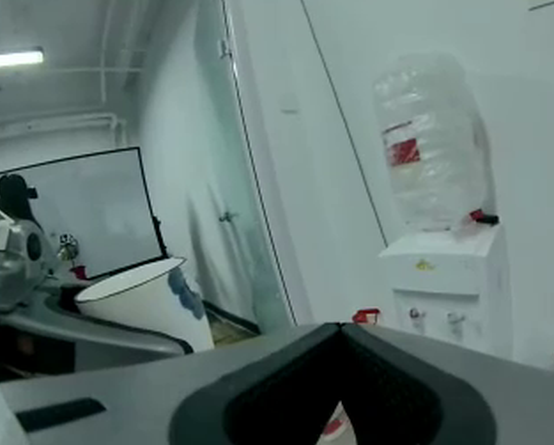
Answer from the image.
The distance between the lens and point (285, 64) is 108.1 centimeters.
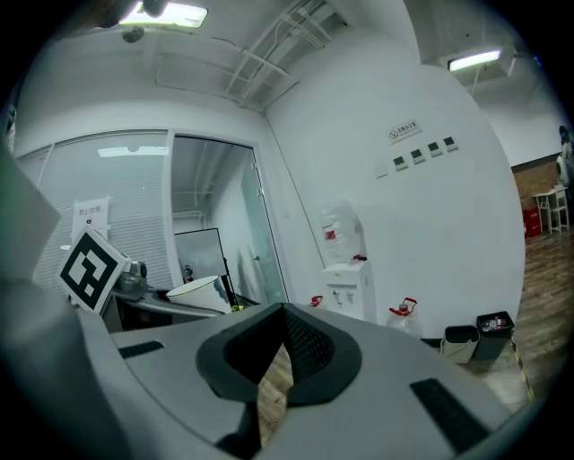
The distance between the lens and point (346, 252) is 89.0 centimeters.
